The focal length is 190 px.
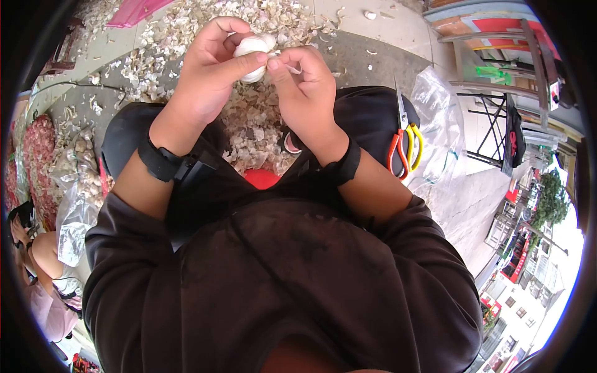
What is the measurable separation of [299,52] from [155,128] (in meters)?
0.178

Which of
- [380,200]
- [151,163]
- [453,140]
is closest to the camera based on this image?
[151,163]

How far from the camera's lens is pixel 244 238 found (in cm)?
20.2

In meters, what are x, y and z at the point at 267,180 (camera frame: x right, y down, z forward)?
(-0.112, -0.017, 0.689)

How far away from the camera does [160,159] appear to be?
169 mm

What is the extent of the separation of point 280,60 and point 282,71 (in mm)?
14

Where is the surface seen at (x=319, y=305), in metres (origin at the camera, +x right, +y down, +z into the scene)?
(0.018, 0.102, 0.138)

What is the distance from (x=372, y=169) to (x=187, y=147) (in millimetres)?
246

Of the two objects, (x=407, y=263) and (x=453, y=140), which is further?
(x=453, y=140)

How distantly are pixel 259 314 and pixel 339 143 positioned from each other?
8.45 inches

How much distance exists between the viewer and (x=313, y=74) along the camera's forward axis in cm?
18.2

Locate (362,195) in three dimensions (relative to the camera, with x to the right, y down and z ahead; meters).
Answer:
(0.092, 0.014, 0.264)

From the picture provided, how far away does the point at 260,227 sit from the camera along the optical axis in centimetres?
21.9

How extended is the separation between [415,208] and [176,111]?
35.2 cm

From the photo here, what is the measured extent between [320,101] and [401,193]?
191mm

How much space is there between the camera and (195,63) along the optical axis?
0.455 feet

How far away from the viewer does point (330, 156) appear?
24.8cm

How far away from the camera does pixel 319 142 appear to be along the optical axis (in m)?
0.232

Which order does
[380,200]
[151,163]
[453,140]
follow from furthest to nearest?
1. [453,140]
2. [380,200]
3. [151,163]

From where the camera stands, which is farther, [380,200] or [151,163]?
[380,200]

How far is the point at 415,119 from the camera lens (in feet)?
0.959

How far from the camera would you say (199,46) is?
13.3 cm
